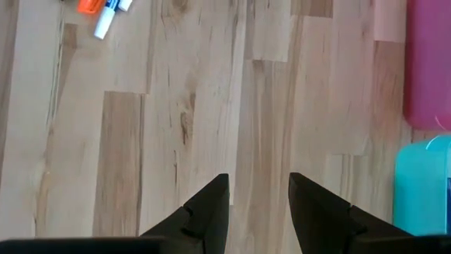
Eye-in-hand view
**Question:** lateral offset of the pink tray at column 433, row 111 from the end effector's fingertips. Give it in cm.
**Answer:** 15 centimetres to the right

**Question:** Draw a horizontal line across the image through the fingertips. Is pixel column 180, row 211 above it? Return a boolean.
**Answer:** False

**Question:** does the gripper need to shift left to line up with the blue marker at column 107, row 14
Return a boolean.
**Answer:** True

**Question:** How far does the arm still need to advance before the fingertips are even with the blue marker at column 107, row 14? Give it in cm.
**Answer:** About 17 centimetres

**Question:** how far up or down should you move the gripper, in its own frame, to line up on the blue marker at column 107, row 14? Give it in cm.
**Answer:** 8 centimetres up

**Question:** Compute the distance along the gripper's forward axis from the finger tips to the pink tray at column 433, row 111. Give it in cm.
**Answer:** About 11 centimetres

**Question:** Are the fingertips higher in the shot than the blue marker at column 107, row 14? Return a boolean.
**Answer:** False

